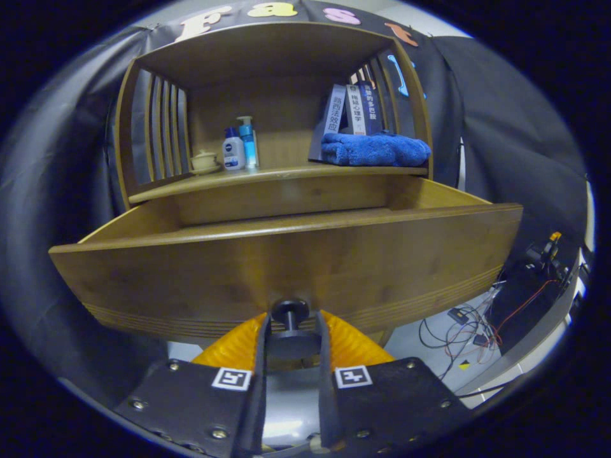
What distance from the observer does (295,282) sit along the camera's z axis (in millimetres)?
131

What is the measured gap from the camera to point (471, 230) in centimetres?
13.7

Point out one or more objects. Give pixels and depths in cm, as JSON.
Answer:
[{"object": "folded blue towel", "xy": [374, 150], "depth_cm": 28.9}, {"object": "cabinet", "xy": [272, 83], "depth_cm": 51.2}, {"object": "blue pump bottle", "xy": [247, 141], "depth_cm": 52.0}, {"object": "small lidded cup", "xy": [205, 159], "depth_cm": 49.3}, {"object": "tabletop", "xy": [291, 174], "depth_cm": 29.5}, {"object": "wooden drawer", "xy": [291, 267], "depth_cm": 12.6}]

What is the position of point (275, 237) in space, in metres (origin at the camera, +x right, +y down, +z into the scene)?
(-0.017, 0.006, 0.117)

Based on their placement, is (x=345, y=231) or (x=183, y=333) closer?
(x=345, y=231)

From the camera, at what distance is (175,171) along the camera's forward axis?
458 mm

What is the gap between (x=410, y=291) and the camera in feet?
0.49

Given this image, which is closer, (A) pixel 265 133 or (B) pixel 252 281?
(B) pixel 252 281

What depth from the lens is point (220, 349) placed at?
8.3 cm

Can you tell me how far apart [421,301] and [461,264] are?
2.17 inches

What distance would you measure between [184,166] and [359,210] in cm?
50.5

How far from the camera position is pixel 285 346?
10.8cm

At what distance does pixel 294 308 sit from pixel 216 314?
0.205 ft

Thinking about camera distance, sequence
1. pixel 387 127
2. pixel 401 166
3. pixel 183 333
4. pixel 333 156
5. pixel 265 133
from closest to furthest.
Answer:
pixel 183 333 < pixel 401 166 < pixel 333 156 < pixel 387 127 < pixel 265 133

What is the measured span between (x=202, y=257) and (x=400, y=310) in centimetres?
16.7

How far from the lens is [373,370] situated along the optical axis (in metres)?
0.06

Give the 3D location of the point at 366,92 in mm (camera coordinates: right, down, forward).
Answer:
(162, -403, 406)

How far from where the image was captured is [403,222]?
124mm
